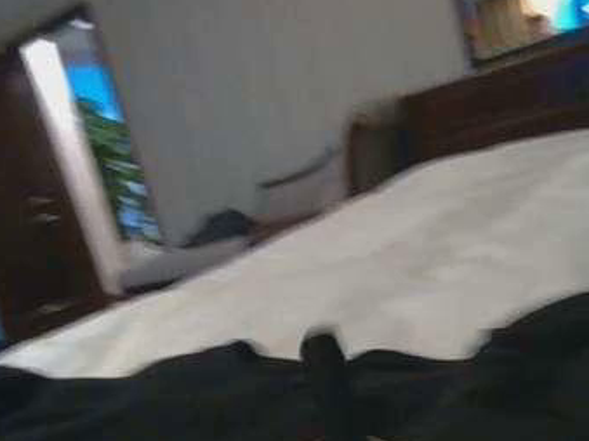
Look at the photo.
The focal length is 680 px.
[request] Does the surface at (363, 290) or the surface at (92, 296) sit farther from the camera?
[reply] The surface at (92, 296).
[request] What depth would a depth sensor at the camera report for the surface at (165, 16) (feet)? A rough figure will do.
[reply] 14 feet.
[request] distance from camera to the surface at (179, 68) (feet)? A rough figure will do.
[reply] 14 feet.
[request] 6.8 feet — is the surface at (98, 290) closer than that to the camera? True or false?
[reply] False.
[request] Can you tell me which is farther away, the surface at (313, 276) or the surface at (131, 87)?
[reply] The surface at (131, 87).
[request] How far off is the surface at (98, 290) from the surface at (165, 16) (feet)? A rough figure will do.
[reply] 7 feet.
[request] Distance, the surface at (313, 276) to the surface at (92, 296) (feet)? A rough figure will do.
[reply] 15 feet.
